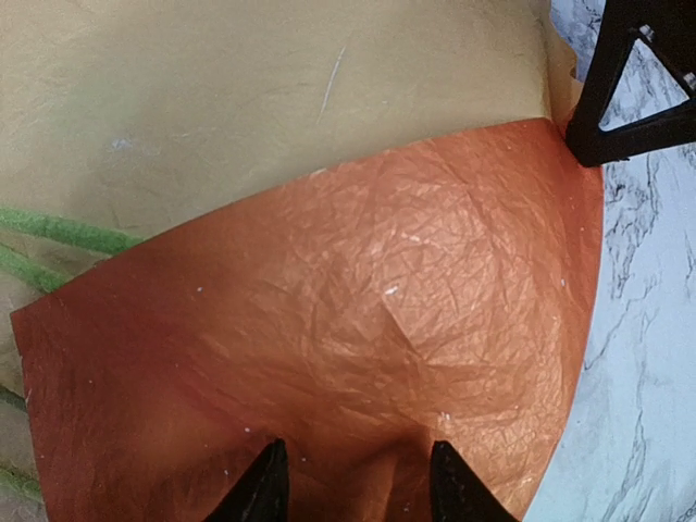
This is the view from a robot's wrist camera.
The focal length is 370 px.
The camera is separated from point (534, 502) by 0.102 metres.
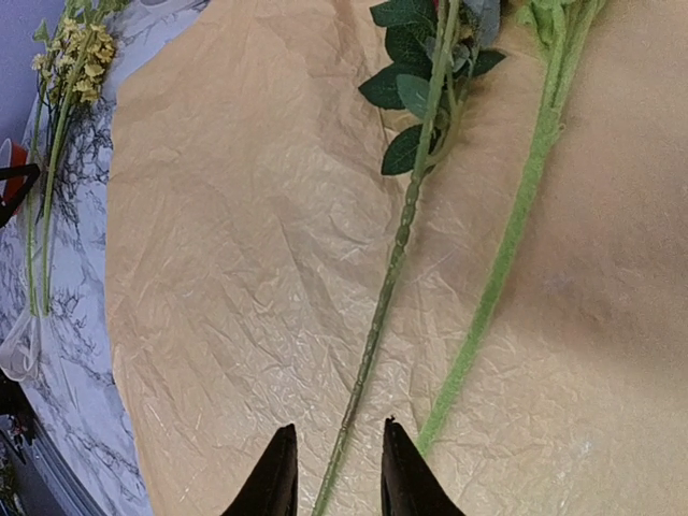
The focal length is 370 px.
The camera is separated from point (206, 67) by 0.240 metres.
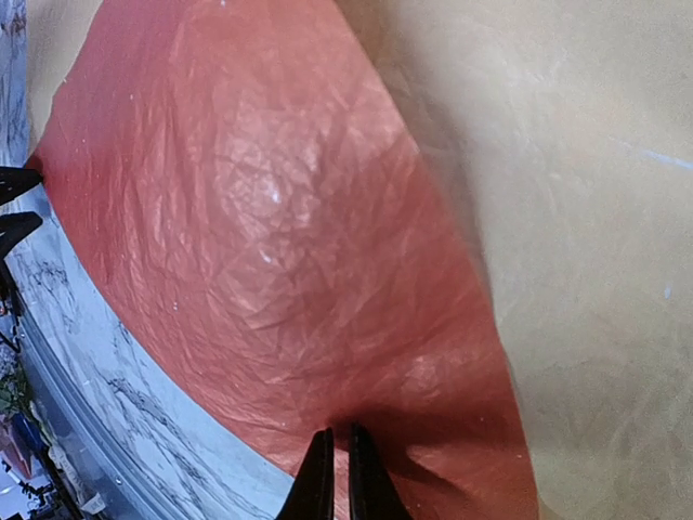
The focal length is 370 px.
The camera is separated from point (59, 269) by 0.207 metres.
